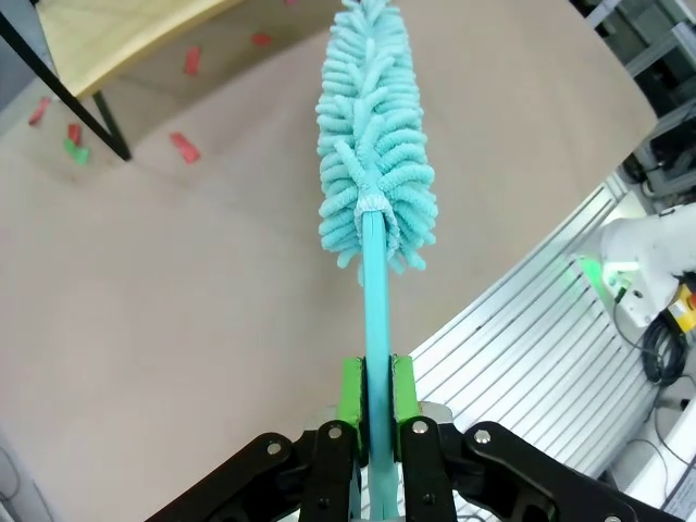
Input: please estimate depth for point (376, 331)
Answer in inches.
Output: 5.8 in
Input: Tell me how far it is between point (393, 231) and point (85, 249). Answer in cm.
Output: 42.3 cm
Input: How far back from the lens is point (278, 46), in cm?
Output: 47.3 cm
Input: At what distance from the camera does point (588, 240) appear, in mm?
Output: 658 mm
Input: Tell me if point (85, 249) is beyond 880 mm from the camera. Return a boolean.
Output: False
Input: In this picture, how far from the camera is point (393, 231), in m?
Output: 0.173 m
